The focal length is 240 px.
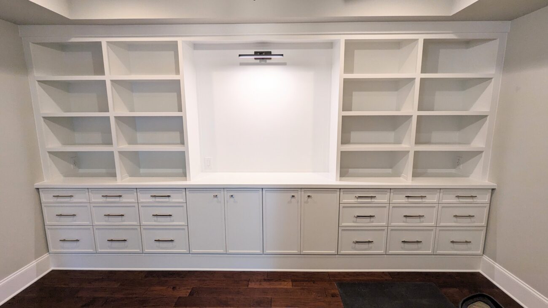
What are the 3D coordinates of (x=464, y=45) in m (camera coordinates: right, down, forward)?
(2.06, -1.18, 2.63)

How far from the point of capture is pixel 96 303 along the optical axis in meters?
2.17

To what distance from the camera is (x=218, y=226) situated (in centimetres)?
255

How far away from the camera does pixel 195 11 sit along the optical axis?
86.5 inches

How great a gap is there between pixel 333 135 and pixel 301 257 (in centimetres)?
136

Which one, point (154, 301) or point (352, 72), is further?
point (352, 72)

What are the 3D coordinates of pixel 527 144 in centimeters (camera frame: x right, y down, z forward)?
(219, -8, 210)

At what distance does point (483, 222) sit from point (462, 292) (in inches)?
28.8

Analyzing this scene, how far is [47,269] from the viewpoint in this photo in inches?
102

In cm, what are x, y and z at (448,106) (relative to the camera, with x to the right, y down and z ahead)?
(197, -53, 275)

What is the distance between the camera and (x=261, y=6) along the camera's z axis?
2164 millimetres

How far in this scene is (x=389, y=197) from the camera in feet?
8.13

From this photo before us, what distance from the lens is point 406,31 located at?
232 centimetres

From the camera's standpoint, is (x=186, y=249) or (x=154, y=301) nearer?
(x=154, y=301)

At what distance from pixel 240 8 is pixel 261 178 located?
5.43 feet

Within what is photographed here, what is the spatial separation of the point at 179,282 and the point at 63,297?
1015 millimetres

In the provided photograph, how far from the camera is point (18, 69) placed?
235 centimetres

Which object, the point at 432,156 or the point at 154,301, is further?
the point at 432,156

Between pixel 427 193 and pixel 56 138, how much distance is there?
13.1 ft

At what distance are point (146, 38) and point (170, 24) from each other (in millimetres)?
287

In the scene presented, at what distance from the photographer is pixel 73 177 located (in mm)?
2775
